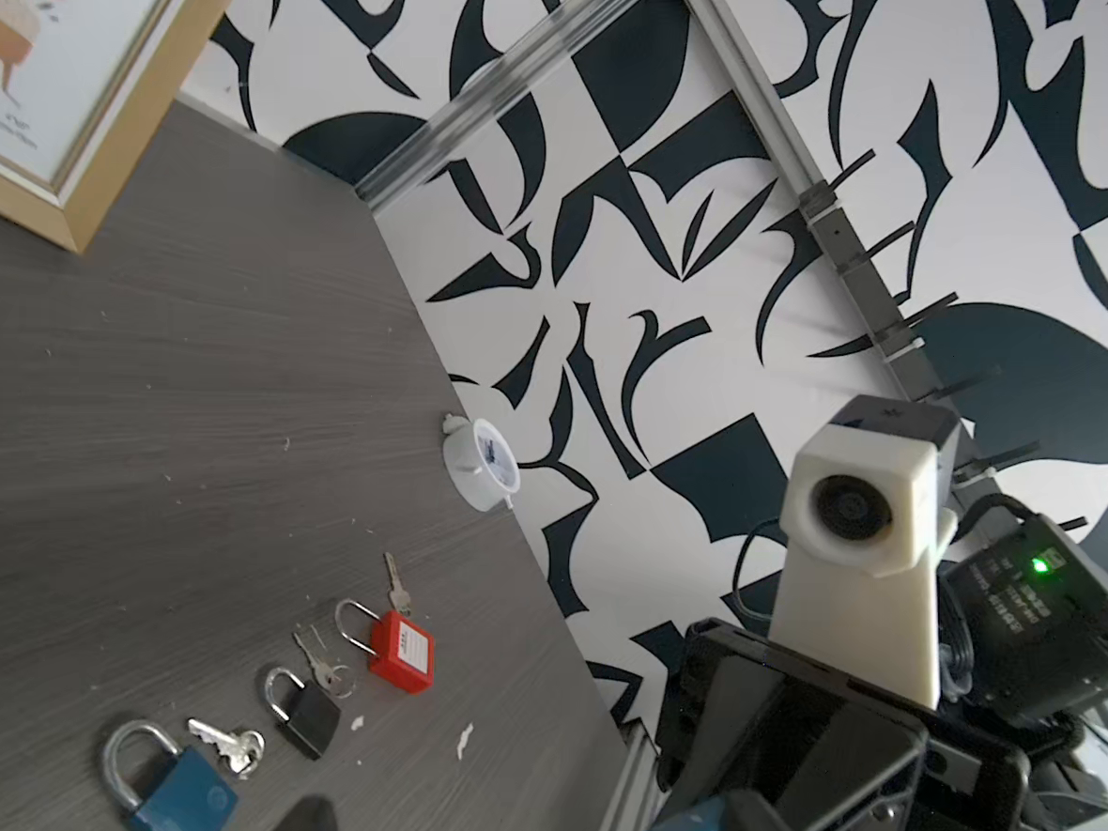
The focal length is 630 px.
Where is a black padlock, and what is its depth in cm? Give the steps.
Pixel: (308, 716)
Edge pixels: (265, 677), (331, 738)
Span in the image = sqrt((331 - 265)^2 + (738 - 677)^2) = 90 px
Real span: about 5.0 cm
Depth = focal length * real span / span in the image = 630 * 5.0 / 90 = 35.0 cm
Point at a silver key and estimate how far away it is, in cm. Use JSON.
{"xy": [239, 747], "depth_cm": 31.9}
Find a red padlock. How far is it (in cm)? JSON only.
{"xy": [402, 657], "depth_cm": 43.2}
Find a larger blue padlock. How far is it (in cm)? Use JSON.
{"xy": [176, 822], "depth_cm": 26.9}
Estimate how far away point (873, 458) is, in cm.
16.5
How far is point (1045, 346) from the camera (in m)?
0.622
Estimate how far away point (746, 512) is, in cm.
73.1
